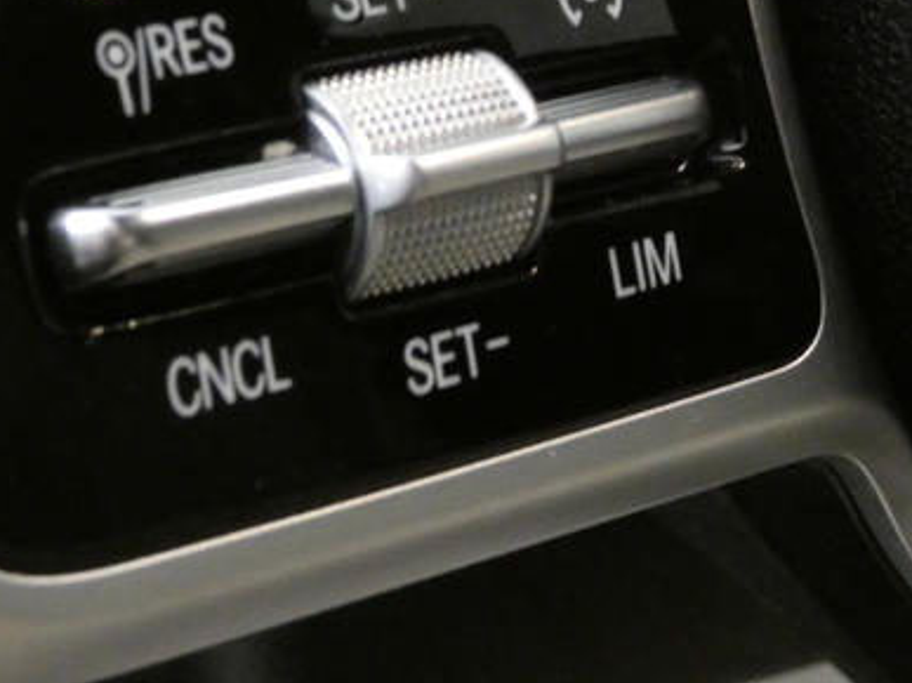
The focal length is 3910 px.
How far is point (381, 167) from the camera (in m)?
0.222
